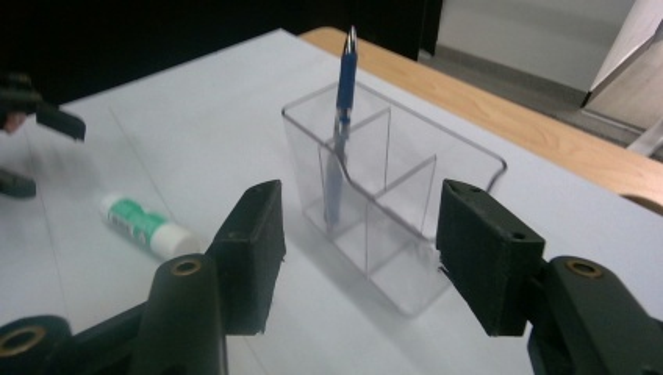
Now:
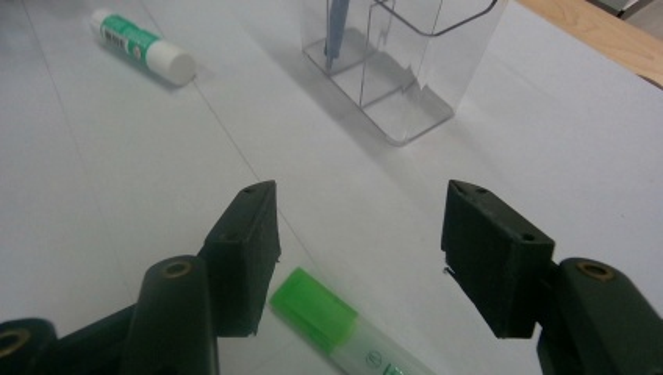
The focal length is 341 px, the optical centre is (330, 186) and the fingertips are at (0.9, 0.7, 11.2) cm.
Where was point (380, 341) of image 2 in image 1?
out of view
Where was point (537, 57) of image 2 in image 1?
[531, 191]
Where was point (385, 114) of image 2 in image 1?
[393, 279]
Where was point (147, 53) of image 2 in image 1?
[152, 240]
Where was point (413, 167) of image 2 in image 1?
[430, 342]
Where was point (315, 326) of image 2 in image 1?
out of view
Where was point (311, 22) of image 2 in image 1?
[309, 179]
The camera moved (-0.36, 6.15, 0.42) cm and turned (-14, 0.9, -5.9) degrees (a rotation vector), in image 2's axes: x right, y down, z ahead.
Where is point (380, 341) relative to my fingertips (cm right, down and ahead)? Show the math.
Same point in image 1: out of view, so can't triangulate
Estimated depth ≈ 15.8 cm
Right of the camera = (x − centre x) × depth ÷ focal length = (380 − 330) × 15.8 ÷ 341 = 2.3 cm
Down from the camera = (y − centre y) × depth ÷ focal length = (341 − 186) × 15.8 ÷ 341 = 7.2 cm
From the fingertips = (right, down, depth) − fingertips = (2.3, 7.2, 15.8) − (0.9, 0.7, 11.2) = (1.4, 6.5, 4.6) cm
Is that point where the fingertips would close? no
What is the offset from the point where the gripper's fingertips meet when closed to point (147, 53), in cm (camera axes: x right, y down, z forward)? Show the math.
Same point in image 1: (152, 240)
Lens distortion: small
Corrected for the turn = (152, 240) rotated by (14, -0.9, 5.9) degrees = (145, 137)
Parallax in y = 137 − 53 = 84 px
Pixels from centre = 137 − 186 = -49 px
Depth = (focal length × move down − pixels from centre × move ahead) ÷ parallax = (341 × 6.15 − (-49) × 0.42) ÷ 84 = (2097.15 − (-20.58)) ÷ 84 = 2117.73 ÷ 84 = 25.2 cm
Right of the camera ≈ -13.7 cm
Down from the camera ≈ -9.9 cm
From the fingertips = (right, down, depth) − fingertips = (-13.7, -9.9, 25.2) − (0.9, 0.7, 11.2) = (-14.6, -10.6, 14.0) cm
Is that point where the fingertips would close? no
